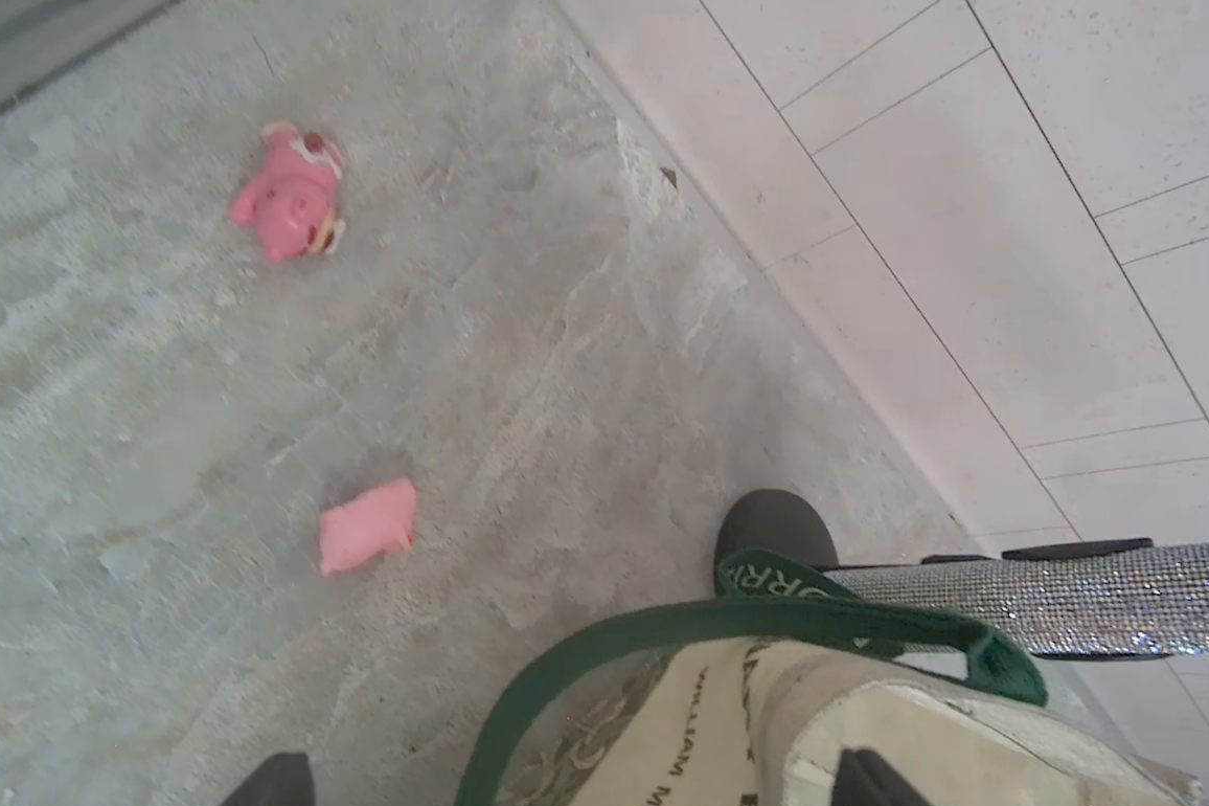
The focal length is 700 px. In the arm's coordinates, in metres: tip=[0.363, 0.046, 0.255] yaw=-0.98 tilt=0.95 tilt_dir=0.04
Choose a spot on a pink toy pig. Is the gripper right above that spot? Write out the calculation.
Pink toy pig: pixel (284, 201)
Spot straight below the gripper: (227, 657)
Error right in the image ≈ -0.007 m (measured in the arm's xy plane; from this camera angle, the point appears right of the landing spot)
Error up in the image ≈ 0.172 m
Image right, in the arm's axes = (cos(yaw), sin(yaw)) = (cos(-0.98), sin(-0.98)) = (0.557, -0.830)
Image up, in the arm's axes = (-sin(yaw), cos(yaw)) = (0.830, 0.557)
Move = error right × image right + error up × image up = -0.007 × (0.557, -0.830) + 0.172 × (0.830, 0.557) = (0.139, 0.102) m
New position = tip + move = (0.363, 0.046) + (0.139, 0.102) = (0.502, 0.148) m
Distance to move = √(0.139² + 0.102²) = 0.172 m
Lined up (within 0.02 m)? 0.172 ≥ 0.02, so no
